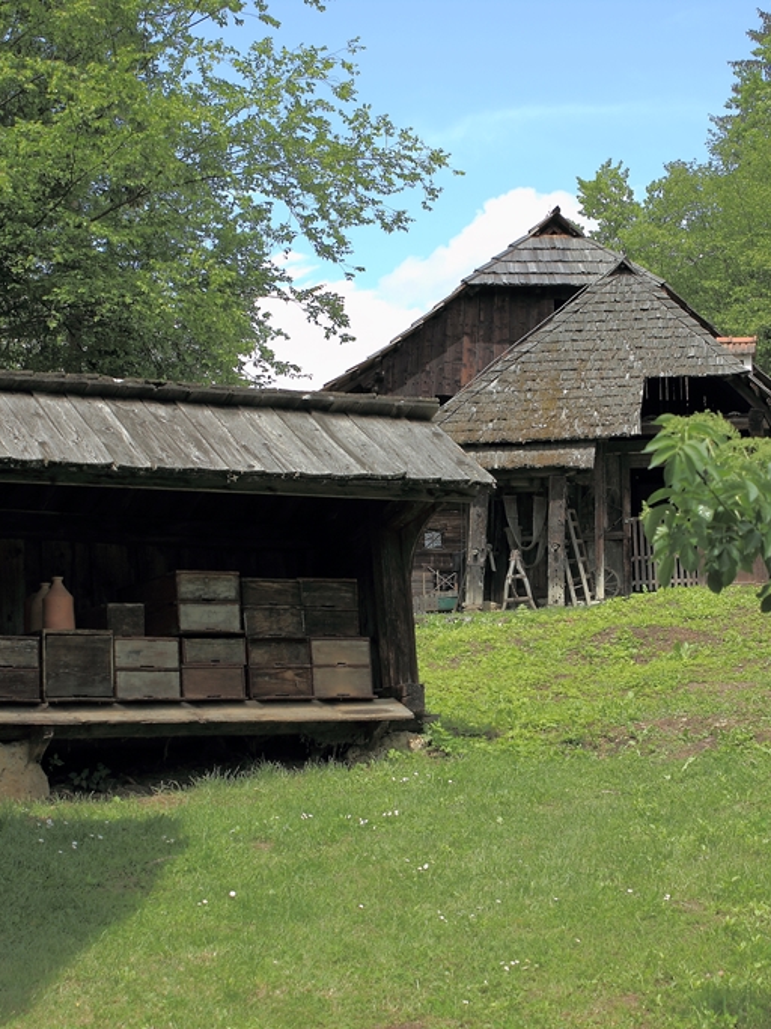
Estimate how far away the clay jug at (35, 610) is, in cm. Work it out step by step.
Edge pixels: (40, 583), (32, 633)
Actual size ≈ 38.9 cm
Size in the image = √((40 − 32)² + (633 − 583)²) = 51 px
Focal length ≈ 1430 px
Distance from the camera = focal length × actual size / size in the image = 1430 × 38.9 / 51 = 1090.7 cm
